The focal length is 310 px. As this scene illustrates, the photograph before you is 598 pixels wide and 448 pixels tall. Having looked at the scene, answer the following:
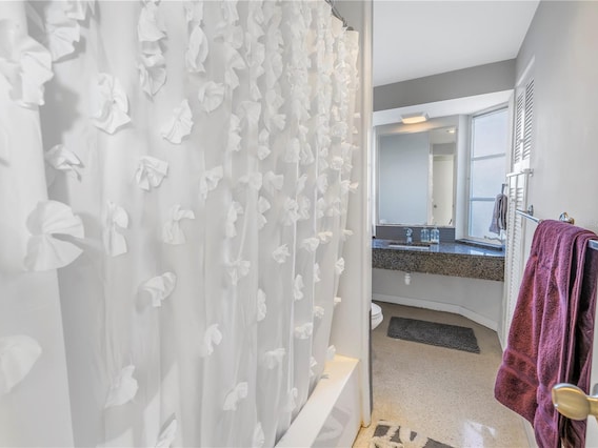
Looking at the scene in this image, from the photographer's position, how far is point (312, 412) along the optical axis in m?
1.24

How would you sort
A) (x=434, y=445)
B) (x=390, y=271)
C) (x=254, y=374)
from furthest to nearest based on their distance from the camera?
(x=390, y=271) → (x=434, y=445) → (x=254, y=374)

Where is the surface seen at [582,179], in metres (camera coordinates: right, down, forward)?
(1.04, -0.16, 1.15)

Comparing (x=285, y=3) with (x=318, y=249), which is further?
(x=318, y=249)

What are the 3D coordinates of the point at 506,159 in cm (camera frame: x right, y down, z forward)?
(178, -56, 268)

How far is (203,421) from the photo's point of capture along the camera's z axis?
0.74 meters

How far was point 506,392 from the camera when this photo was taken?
122cm

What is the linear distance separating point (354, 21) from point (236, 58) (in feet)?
3.60

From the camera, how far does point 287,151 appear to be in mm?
1022

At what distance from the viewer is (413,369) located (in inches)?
90.4

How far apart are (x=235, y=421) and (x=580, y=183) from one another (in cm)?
145

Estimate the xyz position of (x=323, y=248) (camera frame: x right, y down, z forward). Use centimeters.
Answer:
(11, 11, 140)

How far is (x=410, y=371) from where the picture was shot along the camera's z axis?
2.27 meters

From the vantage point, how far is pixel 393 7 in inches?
75.0

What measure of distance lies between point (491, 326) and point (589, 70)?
8.33 feet

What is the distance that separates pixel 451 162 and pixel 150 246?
11.4 ft

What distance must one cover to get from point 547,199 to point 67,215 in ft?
6.29

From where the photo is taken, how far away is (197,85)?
67 cm

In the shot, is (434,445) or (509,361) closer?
(509,361)

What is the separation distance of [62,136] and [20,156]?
107 mm

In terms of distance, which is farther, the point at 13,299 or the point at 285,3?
the point at 285,3

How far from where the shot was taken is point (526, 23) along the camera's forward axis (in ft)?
6.78

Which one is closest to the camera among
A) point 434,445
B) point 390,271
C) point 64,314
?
point 64,314
